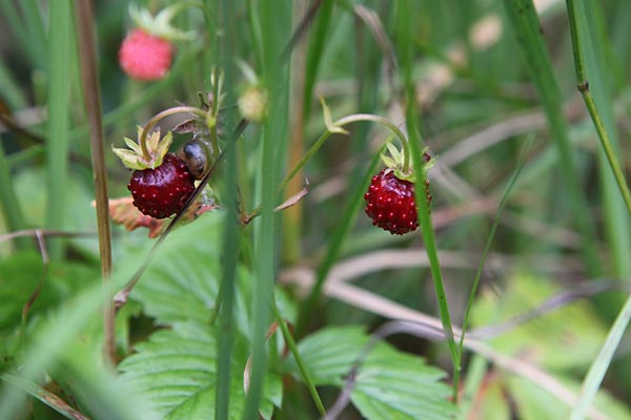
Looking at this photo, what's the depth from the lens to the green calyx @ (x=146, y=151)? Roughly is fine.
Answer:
Close to 17 centimetres.
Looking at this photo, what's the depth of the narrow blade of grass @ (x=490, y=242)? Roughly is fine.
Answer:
Close to 18 centimetres.
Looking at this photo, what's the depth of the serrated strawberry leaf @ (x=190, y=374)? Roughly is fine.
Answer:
Close to 19 centimetres.
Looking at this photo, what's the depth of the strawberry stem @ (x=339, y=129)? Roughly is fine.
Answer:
Close to 17 centimetres.
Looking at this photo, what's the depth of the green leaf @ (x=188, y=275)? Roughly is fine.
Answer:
Close to 23 centimetres.
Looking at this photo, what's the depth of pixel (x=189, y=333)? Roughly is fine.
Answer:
Close to 20 centimetres.
